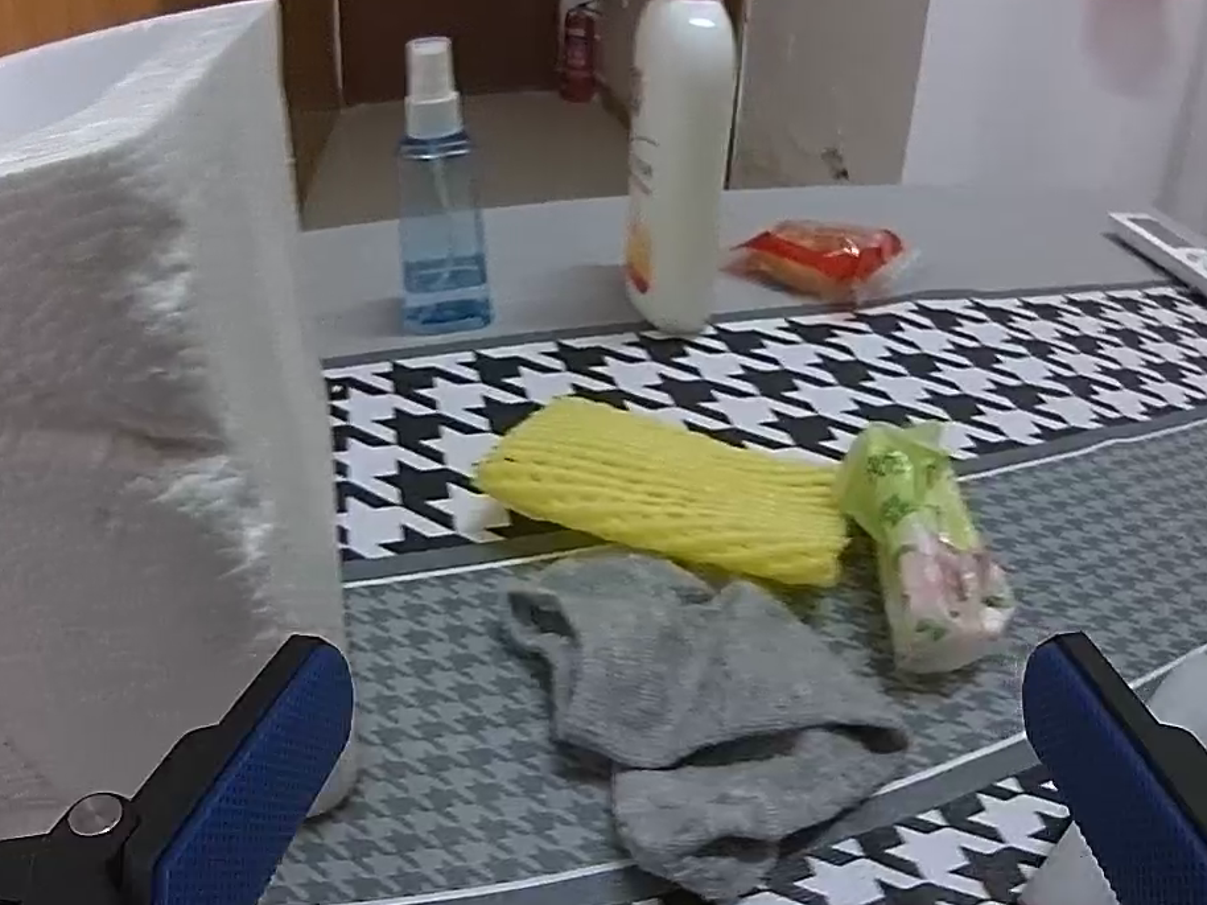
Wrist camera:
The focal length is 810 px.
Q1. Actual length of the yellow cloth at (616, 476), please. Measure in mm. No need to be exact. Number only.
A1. 109

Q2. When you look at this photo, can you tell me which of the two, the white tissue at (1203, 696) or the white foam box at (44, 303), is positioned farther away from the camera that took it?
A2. white tissue

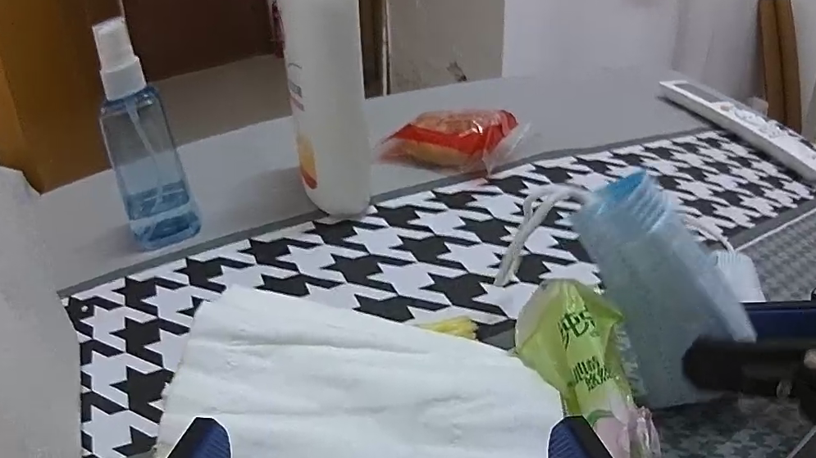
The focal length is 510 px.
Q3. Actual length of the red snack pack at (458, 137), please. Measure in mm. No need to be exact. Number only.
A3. 87

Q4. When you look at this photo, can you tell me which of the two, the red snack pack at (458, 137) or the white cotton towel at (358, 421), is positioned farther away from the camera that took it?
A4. red snack pack

